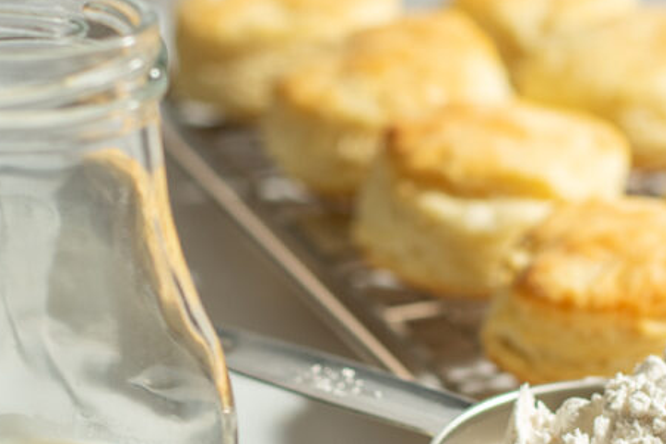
Q: Give me the range from the camera to the golden brown biscuit top at pixel column 509, row 151. Round it.
A: I'd estimate 56 centimeters.
Q: For this image, is the baked good at pixel column 478, row 189 less than 40 centimeters away from the camera? (Y/N)
A: N.
Q: In this image, is the surface at column 108, row 427 over 60 centimeters away from the camera? (Y/N)
A: N.
Q: closer one? the surface at column 55, row 11 / the surface at column 500, row 158
A: Going with the surface at column 55, row 11.
Q: i need the depth for the surface at column 285, row 103
Round it.
A: Maybe 63 centimeters.
Q: Give me the direct distance from the surface at column 285, row 103 to the golden brown biscuit top at pixel column 509, row 151. Round it.
A: Approximately 9 centimeters.
